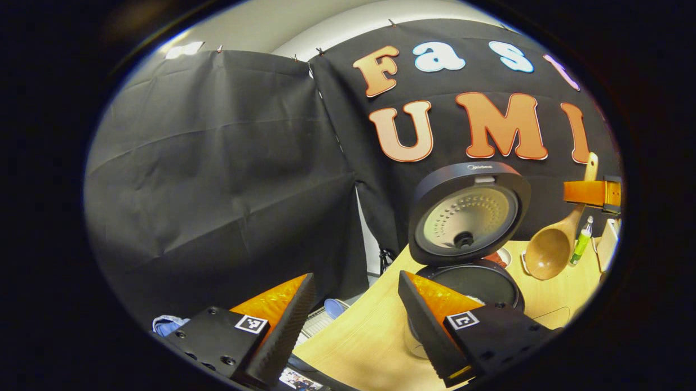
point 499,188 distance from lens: 199 millimeters
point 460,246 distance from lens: 300 millimeters
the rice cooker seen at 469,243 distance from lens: 289 millimeters
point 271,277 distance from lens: 636 millimeters
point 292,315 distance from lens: 79 millimeters
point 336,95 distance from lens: 943 millimeters
